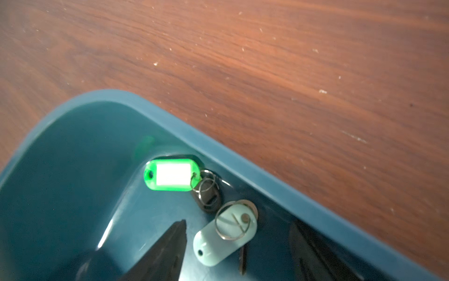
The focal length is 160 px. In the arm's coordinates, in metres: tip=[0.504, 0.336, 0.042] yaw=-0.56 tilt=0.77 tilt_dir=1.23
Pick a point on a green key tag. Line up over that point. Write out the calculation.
Green key tag: at (169, 175)
Where the gripper would land: (233, 229)
Error right in the picture ≈ -0.047 m
Error up in the picture ≈ 0.031 m
Picture right, in the arm's axes = (cos(yaw), sin(yaw)) = (cos(-0.56), sin(-0.56)) = (0.847, -0.531)
Picture up, in the arm's axes = (-sin(yaw), cos(yaw)) = (0.531, 0.847)
Move = error right · picture right + error up · picture up = -0.047 · (0.847, -0.531) + 0.031 · (0.531, 0.847) = (-0.023, 0.051) m
New position = tip + move = (0.504, 0.336) + (-0.023, 0.051) = (0.481, 0.387) m
Length of the move = √((-0.023)² + 0.051²) = 0.056 m
Lined up to begin with (within 0.02 m)? 0.056 ≥ 0.02, so no
